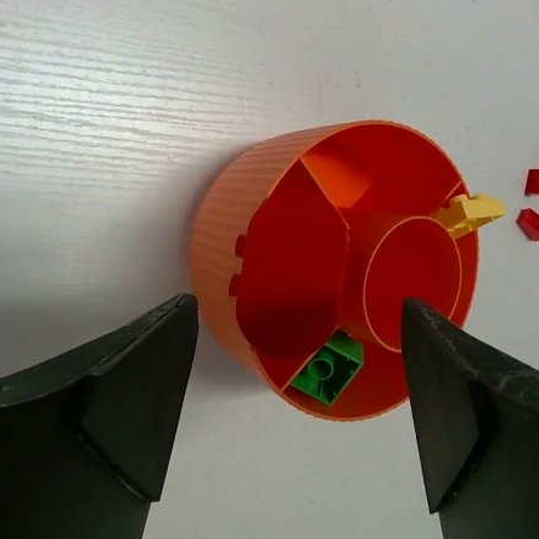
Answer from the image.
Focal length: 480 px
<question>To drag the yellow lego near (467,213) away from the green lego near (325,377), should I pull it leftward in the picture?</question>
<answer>no</answer>
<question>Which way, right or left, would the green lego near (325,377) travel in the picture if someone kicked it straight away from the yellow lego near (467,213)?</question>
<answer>left</answer>
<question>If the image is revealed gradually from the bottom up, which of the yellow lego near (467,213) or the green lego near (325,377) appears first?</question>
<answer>the green lego</answer>
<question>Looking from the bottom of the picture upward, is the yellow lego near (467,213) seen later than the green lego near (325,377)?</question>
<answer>yes</answer>
